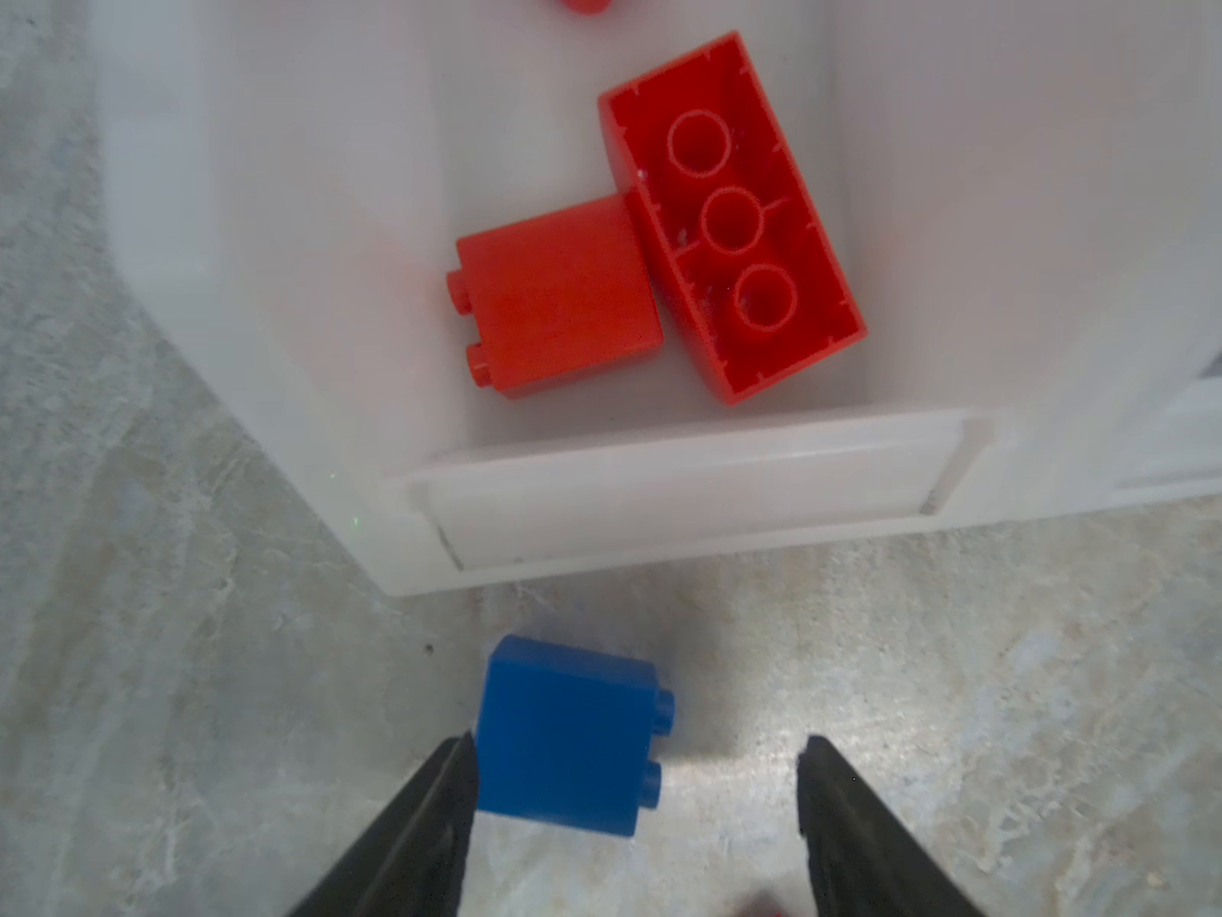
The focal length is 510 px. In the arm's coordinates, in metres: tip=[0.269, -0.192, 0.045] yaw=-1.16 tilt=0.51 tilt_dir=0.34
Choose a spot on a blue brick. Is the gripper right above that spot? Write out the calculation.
Blue brick: pixel (569, 743)
Going straight down, the gripper lands at: (635, 716)
Offset right in the picture ≈ -0.014 m
Offset up in the picture ≈ -0.006 m
Picture right, in the arm's axes = (cos(yaw), sin(yaw)) = (cos(-1.16), sin(-1.16)) = (0.399, -0.917)
Picture up, in the arm's axes = (-sin(yaw), cos(yaw)) = (0.917, 0.399)
Move = offset right × picture right + offset up × picture up = -0.014 × (0.399, -0.917) + (-0.006) × (0.917, 0.399) = (-0.011, 0.010) m
New position = tip + move = (0.269, -0.192) + (-0.011, 0.010) = (0.258, -0.182) m
Distance to move = √((-0.011)² + 0.010²) = 0.015 m
Lined up (within 0.02 m)? 0.015 < 0.02, so yes
